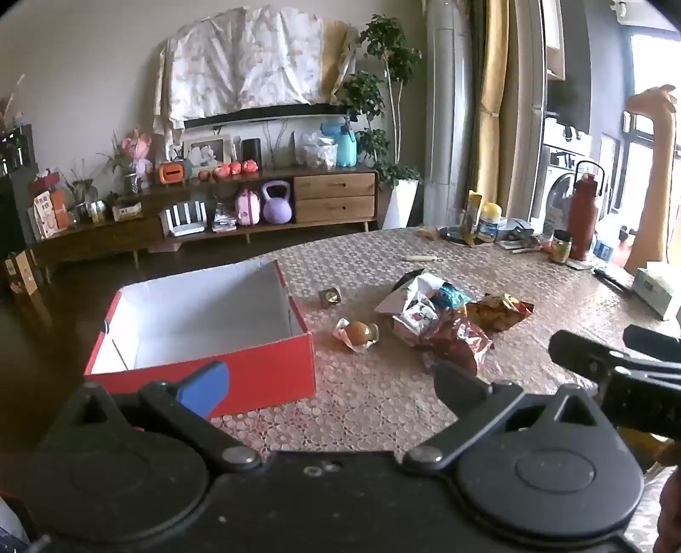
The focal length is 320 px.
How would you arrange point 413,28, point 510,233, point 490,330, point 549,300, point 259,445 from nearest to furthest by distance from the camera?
point 259,445 < point 490,330 < point 549,300 < point 510,233 < point 413,28

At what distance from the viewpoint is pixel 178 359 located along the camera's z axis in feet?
1.504

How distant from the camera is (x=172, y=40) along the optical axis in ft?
4.430

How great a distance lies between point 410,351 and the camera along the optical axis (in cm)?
48.0

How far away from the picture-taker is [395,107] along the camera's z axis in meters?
1.779

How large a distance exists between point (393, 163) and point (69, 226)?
7.657 ft

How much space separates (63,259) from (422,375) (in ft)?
7.941

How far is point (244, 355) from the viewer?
32.7 cm

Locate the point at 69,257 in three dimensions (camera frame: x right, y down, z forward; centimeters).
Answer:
(-187.2, -23.2, 166.0)

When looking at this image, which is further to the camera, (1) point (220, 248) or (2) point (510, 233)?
(1) point (220, 248)

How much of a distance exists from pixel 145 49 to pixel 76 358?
1.956 meters

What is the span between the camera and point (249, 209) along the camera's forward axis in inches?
72.34

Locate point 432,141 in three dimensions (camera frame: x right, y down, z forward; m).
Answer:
(0.649, -0.977, 1.857)

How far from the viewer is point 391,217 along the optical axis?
2.061 metres

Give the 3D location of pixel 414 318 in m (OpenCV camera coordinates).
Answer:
(0.130, 0.045, 0.500)

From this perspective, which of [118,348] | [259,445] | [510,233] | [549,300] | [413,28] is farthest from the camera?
[413,28]

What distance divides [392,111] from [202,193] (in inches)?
52.93

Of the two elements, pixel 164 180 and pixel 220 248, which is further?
pixel 220 248

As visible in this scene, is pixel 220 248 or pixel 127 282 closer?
pixel 127 282

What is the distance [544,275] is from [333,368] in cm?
61.2

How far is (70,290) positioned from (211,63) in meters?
1.763

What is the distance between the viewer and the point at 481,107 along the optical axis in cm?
158.0

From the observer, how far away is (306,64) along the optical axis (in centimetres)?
162.1
